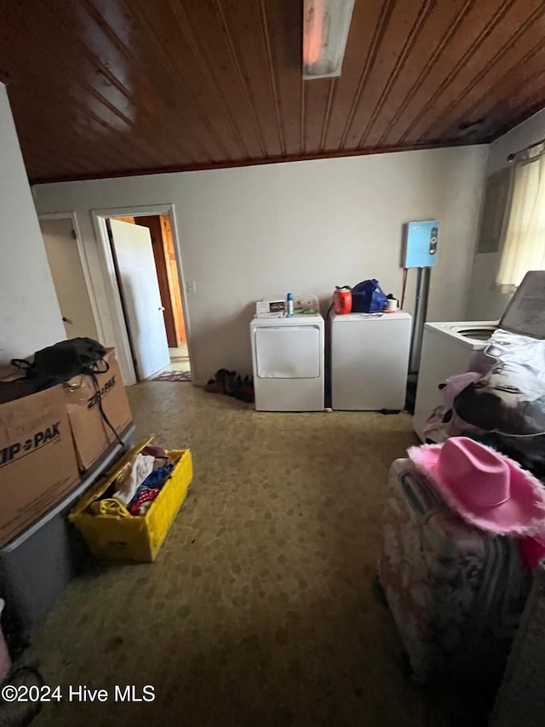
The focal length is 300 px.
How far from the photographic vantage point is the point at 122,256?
11.4 feet

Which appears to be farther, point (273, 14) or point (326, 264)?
point (326, 264)

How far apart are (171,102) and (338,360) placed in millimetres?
2122

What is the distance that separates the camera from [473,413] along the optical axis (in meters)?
1.23

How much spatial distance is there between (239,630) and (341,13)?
2.40 meters

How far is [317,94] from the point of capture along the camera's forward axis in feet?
5.97

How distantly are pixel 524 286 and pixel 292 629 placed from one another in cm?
238

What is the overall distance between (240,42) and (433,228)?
2267 millimetres

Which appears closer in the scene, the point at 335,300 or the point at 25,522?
the point at 25,522

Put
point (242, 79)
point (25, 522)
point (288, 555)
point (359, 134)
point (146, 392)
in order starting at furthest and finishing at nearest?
point (146, 392) → point (359, 134) → point (242, 79) → point (288, 555) → point (25, 522)

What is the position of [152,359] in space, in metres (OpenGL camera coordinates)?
(-1.62, 0.05, -4.06)

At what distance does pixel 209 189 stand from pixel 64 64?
1.59 metres

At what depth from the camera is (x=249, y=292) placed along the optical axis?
3232 millimetres

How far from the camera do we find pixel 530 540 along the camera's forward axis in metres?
0.73

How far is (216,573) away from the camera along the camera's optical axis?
1321 mm

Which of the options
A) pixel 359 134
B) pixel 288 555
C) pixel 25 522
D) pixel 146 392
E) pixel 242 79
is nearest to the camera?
pixel 25 522

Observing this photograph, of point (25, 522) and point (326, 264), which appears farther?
point (326, 264)

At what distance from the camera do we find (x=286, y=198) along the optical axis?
2949 millimetres

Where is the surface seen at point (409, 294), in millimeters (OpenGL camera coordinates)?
(1413, 709, -3104)

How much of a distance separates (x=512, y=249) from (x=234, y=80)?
232cm

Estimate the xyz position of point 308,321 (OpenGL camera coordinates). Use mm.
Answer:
(312, 364, -2592)

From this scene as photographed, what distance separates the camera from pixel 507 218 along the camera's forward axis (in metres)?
2.40

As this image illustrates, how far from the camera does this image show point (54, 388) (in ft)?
3.78
